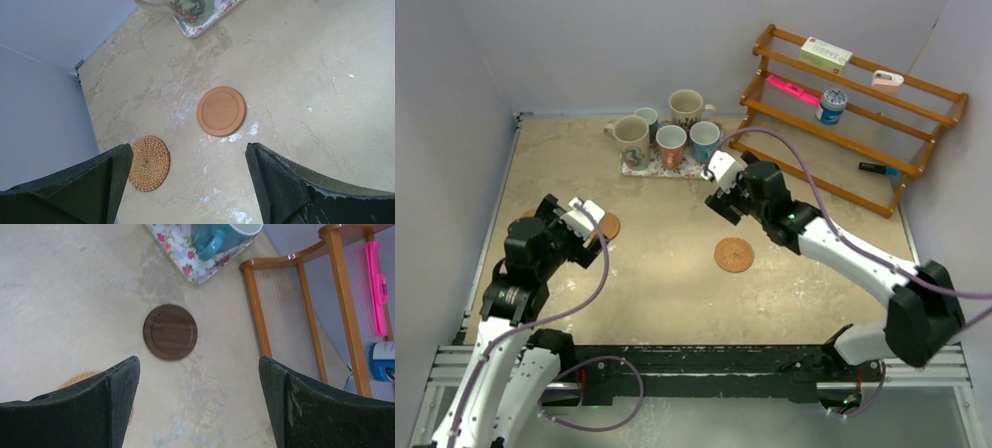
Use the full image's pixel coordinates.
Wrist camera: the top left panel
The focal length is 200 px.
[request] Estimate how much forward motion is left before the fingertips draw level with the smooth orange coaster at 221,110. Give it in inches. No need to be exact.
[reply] 6 inches
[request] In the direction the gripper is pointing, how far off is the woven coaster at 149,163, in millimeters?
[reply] 113 millimeters
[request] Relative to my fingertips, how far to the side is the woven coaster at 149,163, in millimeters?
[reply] left 93 millimeters
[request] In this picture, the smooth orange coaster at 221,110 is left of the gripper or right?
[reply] right
